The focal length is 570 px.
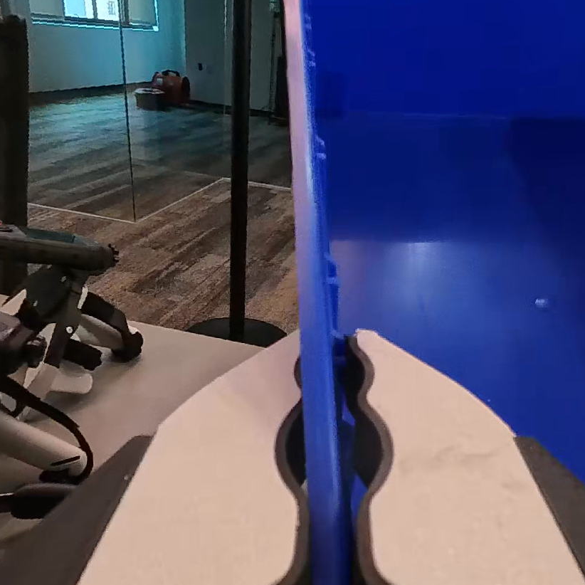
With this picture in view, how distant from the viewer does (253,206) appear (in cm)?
394.2

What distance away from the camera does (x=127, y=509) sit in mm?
78

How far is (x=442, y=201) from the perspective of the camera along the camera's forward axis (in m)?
0.27

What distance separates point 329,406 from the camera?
3.92 inches

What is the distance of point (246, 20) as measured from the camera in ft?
5.28

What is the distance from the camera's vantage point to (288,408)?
98 mm

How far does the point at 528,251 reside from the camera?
252 mm

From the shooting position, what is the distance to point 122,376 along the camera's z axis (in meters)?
0.62

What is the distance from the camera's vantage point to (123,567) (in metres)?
0.07
